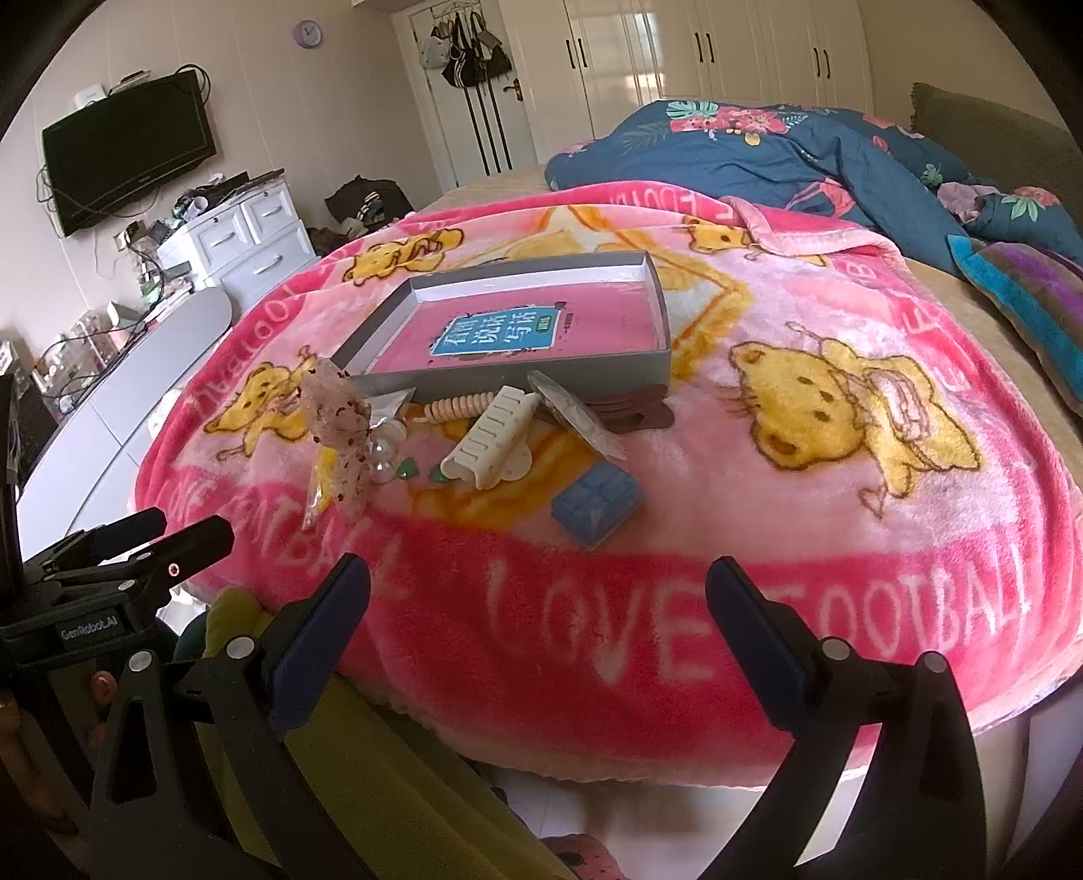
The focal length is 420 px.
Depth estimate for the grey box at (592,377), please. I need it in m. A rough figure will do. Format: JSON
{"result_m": 0.30}
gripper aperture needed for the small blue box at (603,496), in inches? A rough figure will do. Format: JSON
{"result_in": 2}
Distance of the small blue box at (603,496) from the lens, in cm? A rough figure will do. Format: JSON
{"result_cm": 21}
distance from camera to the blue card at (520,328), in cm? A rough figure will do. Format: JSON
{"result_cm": 40}
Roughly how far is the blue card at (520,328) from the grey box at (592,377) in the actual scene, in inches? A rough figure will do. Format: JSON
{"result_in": 5}
